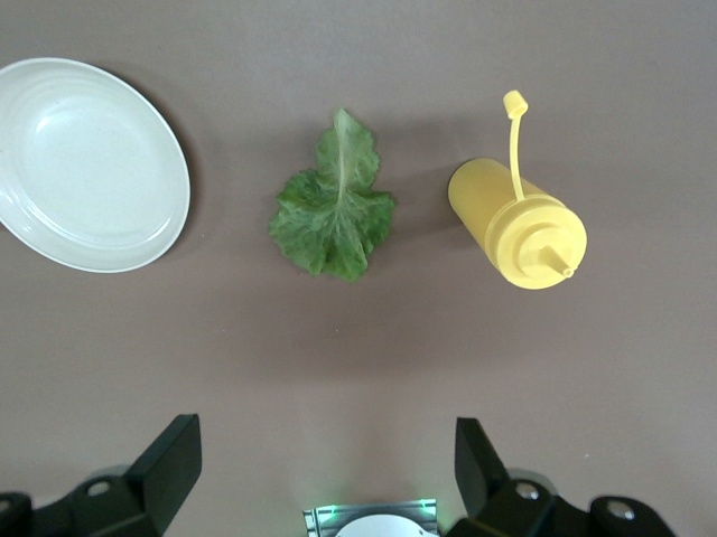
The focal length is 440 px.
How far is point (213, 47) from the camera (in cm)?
38.1
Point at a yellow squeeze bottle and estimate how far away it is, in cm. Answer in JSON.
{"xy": [521, 229], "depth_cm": 28.6}
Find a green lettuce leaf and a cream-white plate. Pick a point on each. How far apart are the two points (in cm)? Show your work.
Green lettuce leaf: pixel (333, 214), depth ≈ 42.8 cm
Cream-white plate: pixel (89, 167), depth ≈ 41.7 cm
Offset across the image ≈ 24.1 cm
Depth offset = 42.8 - 41.7 = 1.1 cm
Straight-line distance = √(offset across the image² + depth offset²) = √(24.1² + 1.1²) = 24.1 cm
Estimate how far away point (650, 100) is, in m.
0.405
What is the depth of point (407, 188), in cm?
44.0
